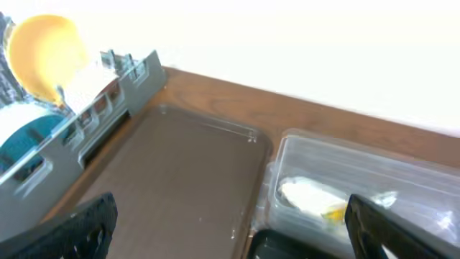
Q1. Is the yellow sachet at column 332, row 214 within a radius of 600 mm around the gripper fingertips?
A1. yep

